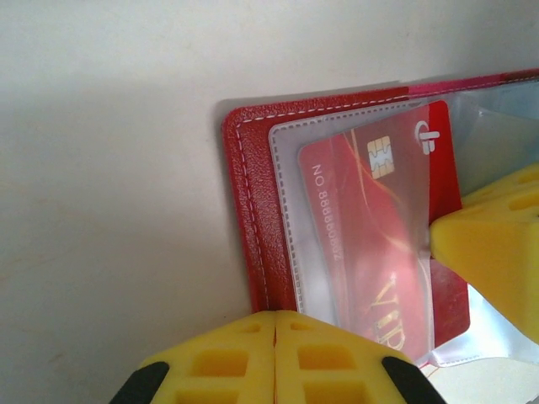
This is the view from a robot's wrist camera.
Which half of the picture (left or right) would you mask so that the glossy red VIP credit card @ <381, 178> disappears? right
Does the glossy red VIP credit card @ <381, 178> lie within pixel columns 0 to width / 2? no
